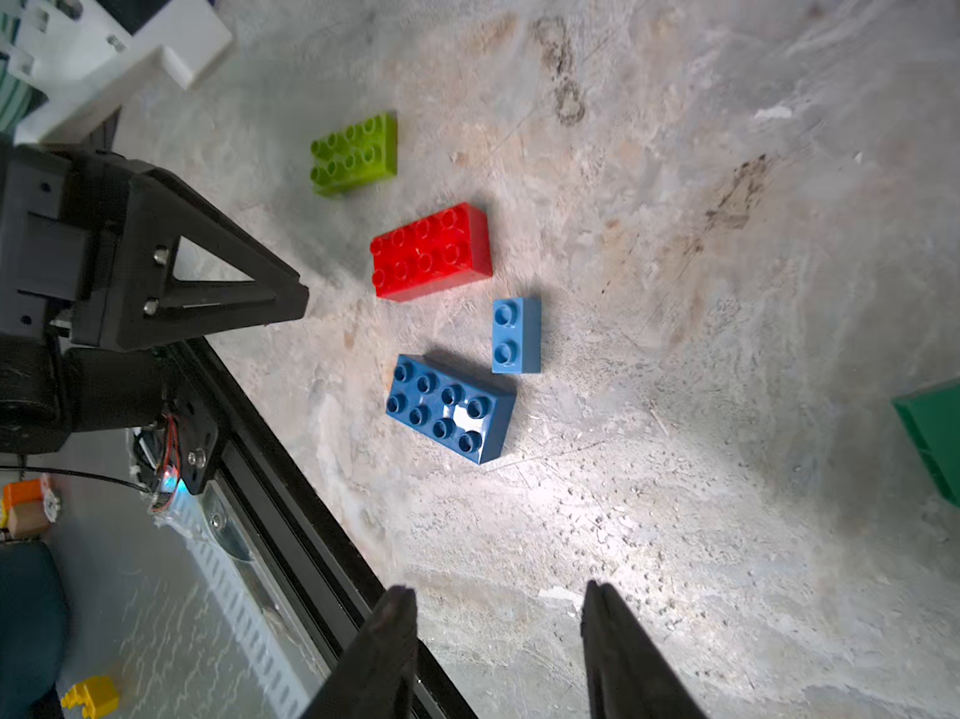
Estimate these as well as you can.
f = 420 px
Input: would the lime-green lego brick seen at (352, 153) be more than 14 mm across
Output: yes
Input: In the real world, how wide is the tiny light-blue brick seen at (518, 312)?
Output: Around 0.8 in across.
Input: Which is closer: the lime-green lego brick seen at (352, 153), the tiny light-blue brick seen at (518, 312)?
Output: The tiny light-blue brick, by the look of it.
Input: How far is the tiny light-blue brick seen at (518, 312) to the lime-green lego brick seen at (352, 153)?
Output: approx 5.7 in
